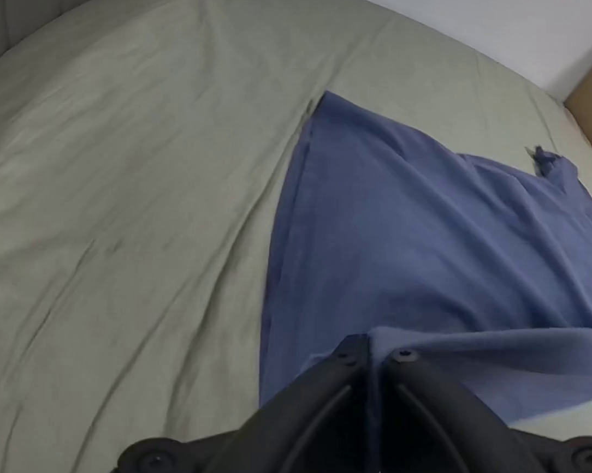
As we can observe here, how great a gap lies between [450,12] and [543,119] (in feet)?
1.49

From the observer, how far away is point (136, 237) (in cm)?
23.4

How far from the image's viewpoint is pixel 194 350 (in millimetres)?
201

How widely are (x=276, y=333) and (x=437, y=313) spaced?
0.13m

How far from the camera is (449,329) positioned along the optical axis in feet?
0.73

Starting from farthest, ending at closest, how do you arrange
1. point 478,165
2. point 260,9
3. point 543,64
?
point 543,64, point 260,9, point 478,165

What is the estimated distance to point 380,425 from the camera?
8.8 cm

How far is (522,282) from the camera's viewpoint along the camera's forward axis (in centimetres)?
26.0

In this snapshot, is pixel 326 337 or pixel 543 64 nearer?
pixel 326 337

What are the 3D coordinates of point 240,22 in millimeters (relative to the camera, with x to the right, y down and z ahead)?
(-119, -372, 467)

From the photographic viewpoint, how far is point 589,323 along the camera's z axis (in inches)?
9.84

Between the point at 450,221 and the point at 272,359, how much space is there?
21.8 centimetres

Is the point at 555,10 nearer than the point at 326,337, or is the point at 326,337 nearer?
the point at 326,337

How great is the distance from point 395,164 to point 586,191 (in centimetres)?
48.5

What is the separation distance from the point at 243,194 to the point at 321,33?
0.43 metres

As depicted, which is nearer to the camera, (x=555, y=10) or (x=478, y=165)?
(x=478, y=165)

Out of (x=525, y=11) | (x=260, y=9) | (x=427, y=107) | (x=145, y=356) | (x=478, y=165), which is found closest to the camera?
(x=145, y=356)

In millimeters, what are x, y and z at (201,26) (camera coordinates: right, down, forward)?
(-179, -341, 436)

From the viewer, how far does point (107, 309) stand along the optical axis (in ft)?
0.66

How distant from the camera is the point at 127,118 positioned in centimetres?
29.7

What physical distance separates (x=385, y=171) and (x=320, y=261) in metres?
0.13

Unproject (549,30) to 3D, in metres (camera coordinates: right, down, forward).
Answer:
(0.803, -0.692, 0.622)

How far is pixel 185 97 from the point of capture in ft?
1.08
